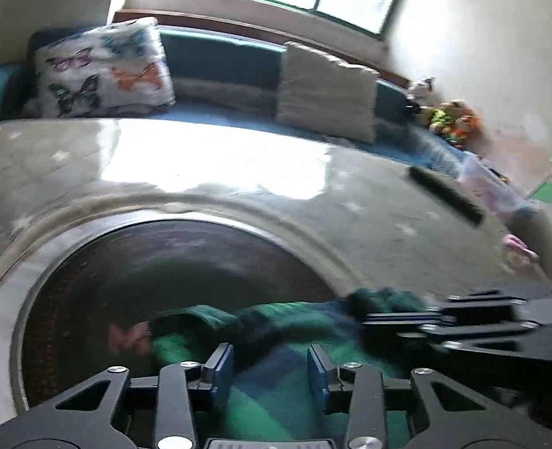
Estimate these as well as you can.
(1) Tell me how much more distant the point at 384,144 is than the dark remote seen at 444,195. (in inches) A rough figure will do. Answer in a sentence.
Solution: The depth of the point at 384,144 minus the depth of the dark remote seen at 444,195 comes out to 53in.
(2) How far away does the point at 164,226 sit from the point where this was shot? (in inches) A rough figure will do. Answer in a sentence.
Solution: From where the picture was taken, the point at 164,226 is about 10in away.
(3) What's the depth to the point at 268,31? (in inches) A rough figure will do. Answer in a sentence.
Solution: In camera coordinates, the point at 268,31 has a depth of 75in.
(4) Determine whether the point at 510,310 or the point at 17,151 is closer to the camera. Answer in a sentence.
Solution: Of the point at 17,151 and the point at 510,310, the one nearer the lens is the point at 510,310.
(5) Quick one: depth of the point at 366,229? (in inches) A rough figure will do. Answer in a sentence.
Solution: Along the camera's viewing axis, the point at 366,229 is 13in out.
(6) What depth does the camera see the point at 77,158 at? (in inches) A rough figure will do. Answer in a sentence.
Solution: Relative to the camera, the point at 77,158 sits at a depth of 12in.
